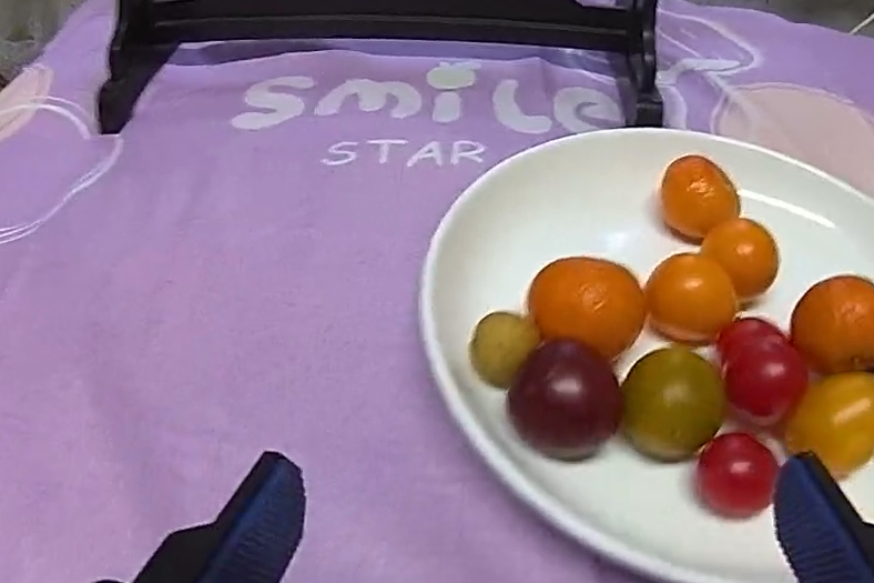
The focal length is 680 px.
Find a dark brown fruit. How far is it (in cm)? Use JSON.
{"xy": [561, 402], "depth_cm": 21.5}
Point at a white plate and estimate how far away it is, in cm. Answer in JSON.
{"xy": [587, 191], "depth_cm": 33.3}
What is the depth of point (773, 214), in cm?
34.8
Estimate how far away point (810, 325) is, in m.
0.244
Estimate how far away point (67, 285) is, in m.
0.261
